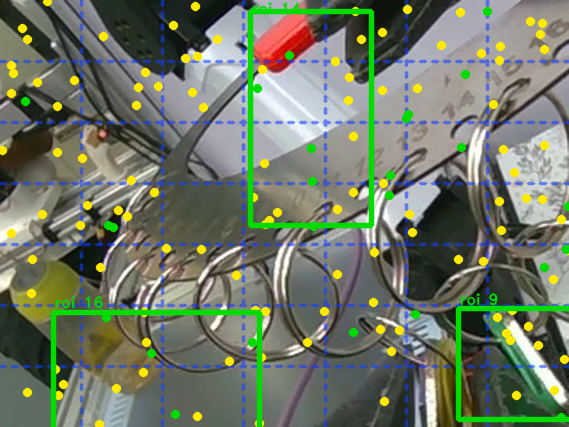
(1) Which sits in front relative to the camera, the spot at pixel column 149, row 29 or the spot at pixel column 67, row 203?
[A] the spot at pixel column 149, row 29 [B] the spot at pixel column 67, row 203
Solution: [A]
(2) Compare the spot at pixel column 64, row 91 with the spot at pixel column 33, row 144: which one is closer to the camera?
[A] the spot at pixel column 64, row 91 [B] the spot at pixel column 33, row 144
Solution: [A]
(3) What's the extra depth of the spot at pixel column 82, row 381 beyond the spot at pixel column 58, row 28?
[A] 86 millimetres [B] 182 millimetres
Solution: [B]
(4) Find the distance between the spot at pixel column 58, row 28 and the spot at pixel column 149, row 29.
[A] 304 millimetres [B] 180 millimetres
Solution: [A]
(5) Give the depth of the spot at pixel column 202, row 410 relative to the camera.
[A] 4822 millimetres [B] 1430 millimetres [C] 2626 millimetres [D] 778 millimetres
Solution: [D]
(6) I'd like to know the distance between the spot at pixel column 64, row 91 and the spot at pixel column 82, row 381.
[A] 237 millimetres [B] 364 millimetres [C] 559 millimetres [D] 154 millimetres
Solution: [B]
